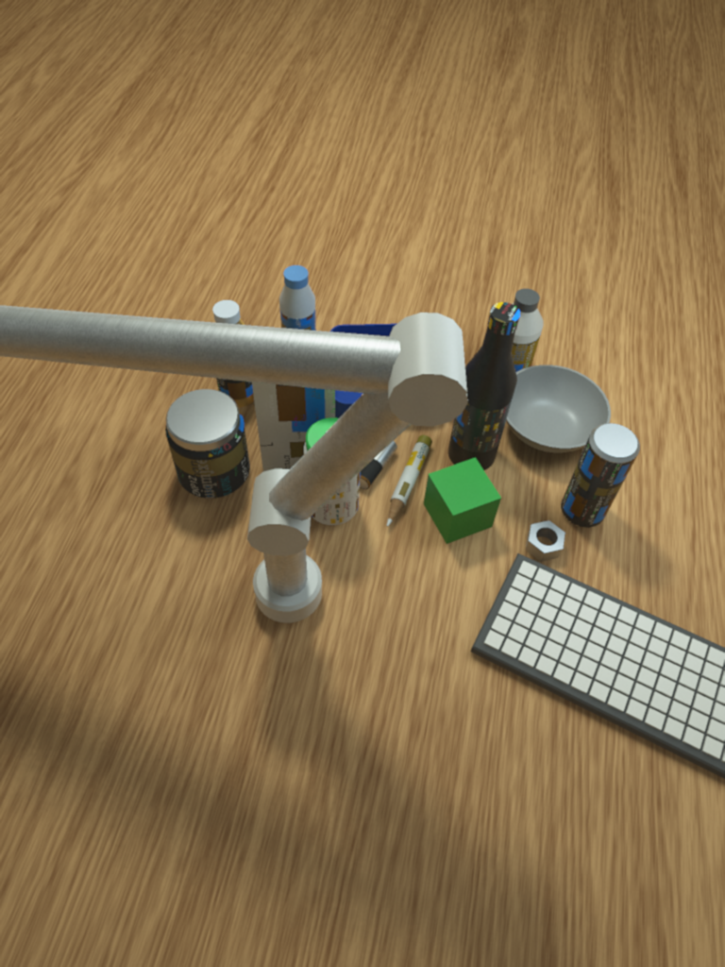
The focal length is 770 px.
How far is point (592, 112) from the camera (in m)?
1.44
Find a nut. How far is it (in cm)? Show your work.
Pixel: (549, 534)
Edge pixels: (542, 561), (547, 521)
Size in the image = √((547 - 542)² + (561 - 521)²) = 40 px
True size ≈ 4.7 cm
Depth = focal length × true size / size in the image = 770 × 4.7 / 40 = 90.5 cm
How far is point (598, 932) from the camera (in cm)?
66.1
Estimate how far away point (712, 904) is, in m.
0.68
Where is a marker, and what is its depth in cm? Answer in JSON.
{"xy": [409, 476], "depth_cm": 91.4}
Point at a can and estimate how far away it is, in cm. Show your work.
Pixel: (599, 474)
Edge pixels: (577, 464), (621, 486)
Size in the image = √((621 - 577)² + (486 - 464)²) = 49 px
True size ≈ 5.2 cm
Depth = focal length × true size / size in the image = 770 × 5.2 / 49 = 81.7 cm
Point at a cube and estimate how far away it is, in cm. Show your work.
Pixel: (461, 500)
Edge pixels: (449, 466), (474, 533)
Size in the image = √((474 - 449)² + (533 - 466)²) = 72 px
True size ≈ 8.2 cm
Depth = focal length × true size / size in the image = 770 × 8.2 / 72 = 87.7 cm
